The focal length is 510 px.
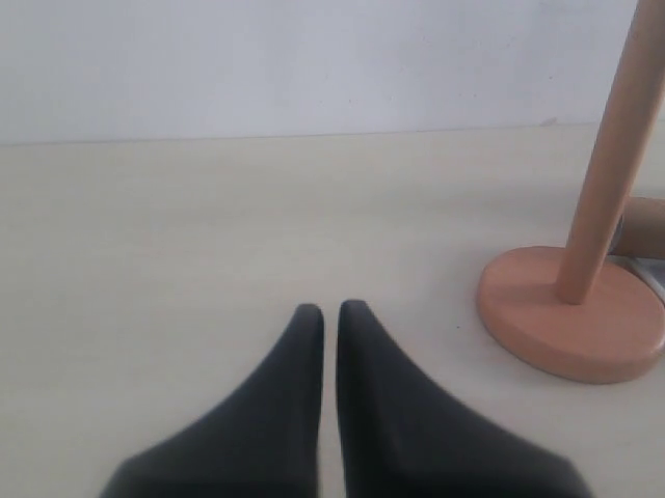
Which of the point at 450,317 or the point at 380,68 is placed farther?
the point at 380,68

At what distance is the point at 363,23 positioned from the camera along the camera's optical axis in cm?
59.4

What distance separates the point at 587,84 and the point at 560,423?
20.17 inches

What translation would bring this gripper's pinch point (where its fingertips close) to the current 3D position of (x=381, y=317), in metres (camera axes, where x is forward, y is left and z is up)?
(0.253, -0.036, -0.035)

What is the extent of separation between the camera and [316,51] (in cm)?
60.7

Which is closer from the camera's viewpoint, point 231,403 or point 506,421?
point 231,403

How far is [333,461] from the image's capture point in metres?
0.283

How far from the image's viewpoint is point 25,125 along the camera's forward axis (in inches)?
24.52

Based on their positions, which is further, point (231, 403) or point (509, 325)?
point (509, 325)

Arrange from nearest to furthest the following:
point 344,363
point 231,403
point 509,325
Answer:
1. point 231,403
2. point 344,363
3. point 509,325

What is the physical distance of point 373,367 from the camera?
85 mm

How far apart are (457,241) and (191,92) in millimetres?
368

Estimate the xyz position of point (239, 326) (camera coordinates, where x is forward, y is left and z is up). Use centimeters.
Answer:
(36.6, 6.5, -7.2)

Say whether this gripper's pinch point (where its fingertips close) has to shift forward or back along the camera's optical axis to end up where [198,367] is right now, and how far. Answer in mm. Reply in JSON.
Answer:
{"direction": "forward", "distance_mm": 215}

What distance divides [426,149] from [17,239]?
1.453 ft

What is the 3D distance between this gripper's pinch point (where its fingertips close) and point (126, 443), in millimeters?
224

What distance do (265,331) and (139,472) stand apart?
0.315m

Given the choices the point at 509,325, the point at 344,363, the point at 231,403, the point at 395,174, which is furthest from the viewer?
the point at 395,174

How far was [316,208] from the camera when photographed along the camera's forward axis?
0.508 m

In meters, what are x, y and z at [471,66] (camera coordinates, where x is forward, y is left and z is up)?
(0.637, -0.174, 0.197)

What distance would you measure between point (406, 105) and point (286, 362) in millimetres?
607

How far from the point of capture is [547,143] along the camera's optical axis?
0.643 metres

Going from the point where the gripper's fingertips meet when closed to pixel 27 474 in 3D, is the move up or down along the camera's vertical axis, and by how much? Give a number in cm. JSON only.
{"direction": "down", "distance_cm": 10.0}

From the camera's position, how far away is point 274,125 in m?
0.653

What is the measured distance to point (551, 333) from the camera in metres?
0.336

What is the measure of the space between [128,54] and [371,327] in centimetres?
58.3

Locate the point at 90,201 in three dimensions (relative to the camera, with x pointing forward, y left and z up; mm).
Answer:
(516, 240, 24)
